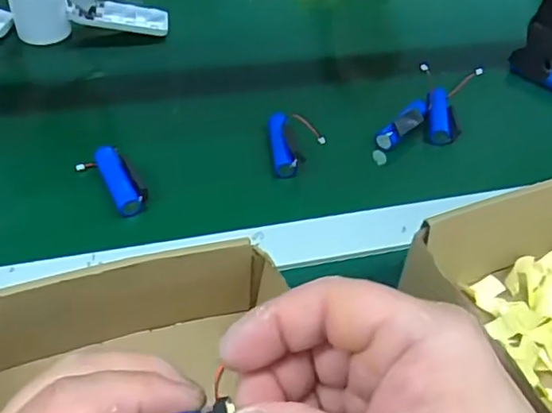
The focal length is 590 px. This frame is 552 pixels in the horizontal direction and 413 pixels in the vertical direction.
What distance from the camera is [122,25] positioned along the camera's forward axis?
23.51 inches

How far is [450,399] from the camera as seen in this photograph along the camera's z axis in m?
0.159

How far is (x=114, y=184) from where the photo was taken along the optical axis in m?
0.447

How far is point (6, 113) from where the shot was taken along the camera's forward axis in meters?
0.849

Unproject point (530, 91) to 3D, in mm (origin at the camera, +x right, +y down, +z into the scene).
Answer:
(274, -124, 632)

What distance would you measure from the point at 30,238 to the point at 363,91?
752mm

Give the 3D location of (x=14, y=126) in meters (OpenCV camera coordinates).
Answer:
(-0.384, -0.117, 0.862)

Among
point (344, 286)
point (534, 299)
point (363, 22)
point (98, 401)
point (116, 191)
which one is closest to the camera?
point (98, 401)

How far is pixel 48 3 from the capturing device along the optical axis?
0.581 meters

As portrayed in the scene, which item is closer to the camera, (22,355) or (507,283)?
(22,355)

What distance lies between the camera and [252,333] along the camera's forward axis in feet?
0.626

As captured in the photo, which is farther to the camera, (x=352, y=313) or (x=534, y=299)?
(x=534, y=299)

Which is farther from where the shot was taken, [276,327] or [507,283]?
[507,283]

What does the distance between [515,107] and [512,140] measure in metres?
0.042

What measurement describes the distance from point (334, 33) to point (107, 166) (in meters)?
0.887

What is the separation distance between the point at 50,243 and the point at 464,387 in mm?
874

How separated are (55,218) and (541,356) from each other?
763 mm

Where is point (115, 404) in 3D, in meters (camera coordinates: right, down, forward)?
(-0.046, 0.057, 0.170)

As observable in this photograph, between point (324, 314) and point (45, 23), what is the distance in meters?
0.522

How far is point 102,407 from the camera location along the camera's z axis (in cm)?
16.7

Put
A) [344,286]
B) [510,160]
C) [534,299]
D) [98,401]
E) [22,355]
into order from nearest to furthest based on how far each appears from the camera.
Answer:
[98,401] < [344,286] < [22,355] < [534,299] < [510,160]

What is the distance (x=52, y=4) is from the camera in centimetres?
58.2

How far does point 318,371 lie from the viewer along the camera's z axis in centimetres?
20.3
